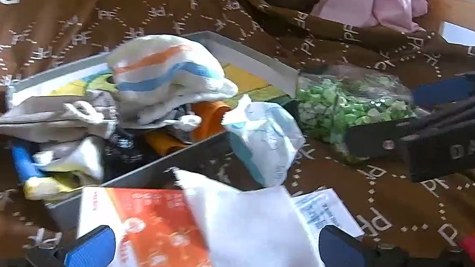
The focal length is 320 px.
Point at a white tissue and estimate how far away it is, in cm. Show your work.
Position in the image: (263, 248)
Endpoints: (209, 251), (299, 213)
Size in pixels = sqrt((299 - 209)^2 + (251 - 213)^2) = 98 px
Actual size: about 6.0 cm
Depth = focal length * actual size / size in pixels = 320 * 6.0 / 98 = 19.6 cm
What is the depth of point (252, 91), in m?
0.439
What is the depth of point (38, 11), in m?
0.479
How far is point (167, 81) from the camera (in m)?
0.285
